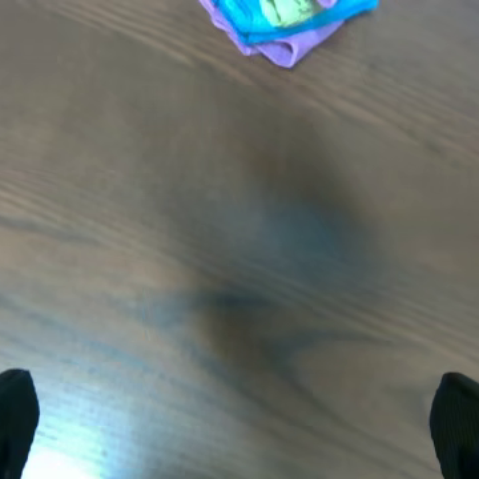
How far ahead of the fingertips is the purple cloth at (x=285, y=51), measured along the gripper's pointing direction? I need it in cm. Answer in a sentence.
Measured along the approach axis, the fingertips are short of the purple cloth at (x=285, y=51) by 33.9 cm.
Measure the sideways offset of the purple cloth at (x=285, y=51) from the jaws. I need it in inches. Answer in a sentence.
The left/right displacement of the purple cloth at (x=285, y=51) relative to the tool tip is 1.9 in right.
